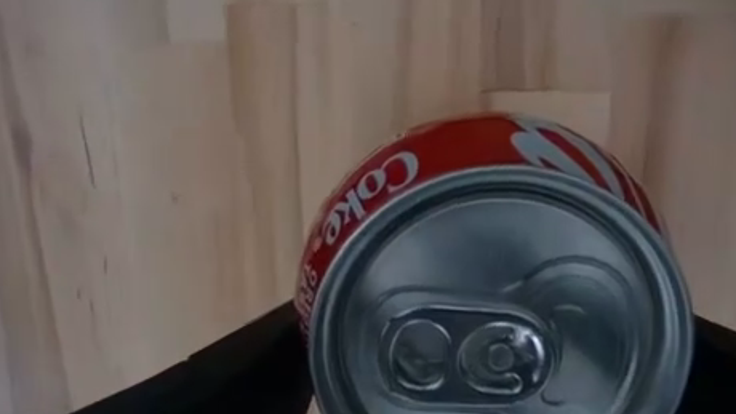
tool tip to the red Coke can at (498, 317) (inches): 1.3
